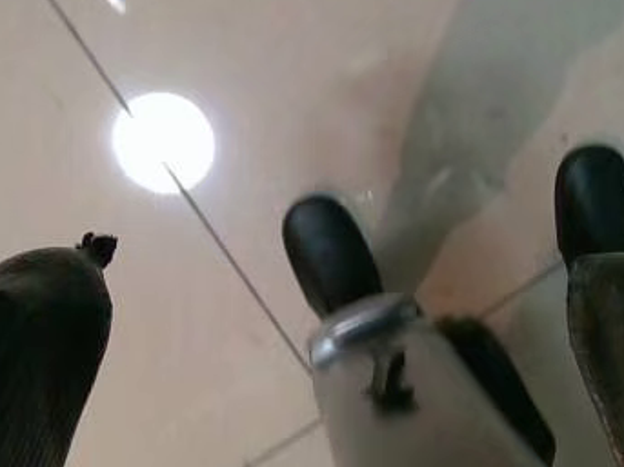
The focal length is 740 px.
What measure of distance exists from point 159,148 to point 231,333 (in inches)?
7.26

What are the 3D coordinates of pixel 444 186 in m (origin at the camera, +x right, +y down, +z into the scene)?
(0.121, -0.044, 0.683)

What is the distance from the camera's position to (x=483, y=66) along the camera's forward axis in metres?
0.665

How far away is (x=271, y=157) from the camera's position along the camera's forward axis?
0.672m

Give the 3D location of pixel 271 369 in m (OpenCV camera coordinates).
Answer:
(-0.038, 0.128, 0.702)

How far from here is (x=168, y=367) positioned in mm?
694

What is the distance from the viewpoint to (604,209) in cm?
59.7

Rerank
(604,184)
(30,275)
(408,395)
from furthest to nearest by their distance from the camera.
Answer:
1. (604,184)
2. (408,395)
3. (30,275)

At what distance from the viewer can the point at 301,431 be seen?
0.711 meters

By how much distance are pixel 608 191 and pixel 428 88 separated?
0.176 meters

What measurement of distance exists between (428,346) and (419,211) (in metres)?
0.395

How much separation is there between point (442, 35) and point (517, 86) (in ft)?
0.268

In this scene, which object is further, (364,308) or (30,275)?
(364,308)

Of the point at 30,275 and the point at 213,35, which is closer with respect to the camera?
the point at 30,275

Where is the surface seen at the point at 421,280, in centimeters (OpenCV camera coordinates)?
(10.1, 4.3, 69.8)

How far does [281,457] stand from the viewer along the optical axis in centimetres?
71.3

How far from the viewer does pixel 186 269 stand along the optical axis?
684 mm

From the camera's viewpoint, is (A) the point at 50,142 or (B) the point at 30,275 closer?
(B) the point at 30,275

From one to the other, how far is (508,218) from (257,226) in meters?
0.231

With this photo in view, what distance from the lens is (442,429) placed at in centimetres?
23.3

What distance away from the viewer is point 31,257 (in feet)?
0.289

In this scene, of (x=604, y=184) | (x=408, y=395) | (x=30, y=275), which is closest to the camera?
(x=30, y=275)

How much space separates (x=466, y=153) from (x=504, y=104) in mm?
55
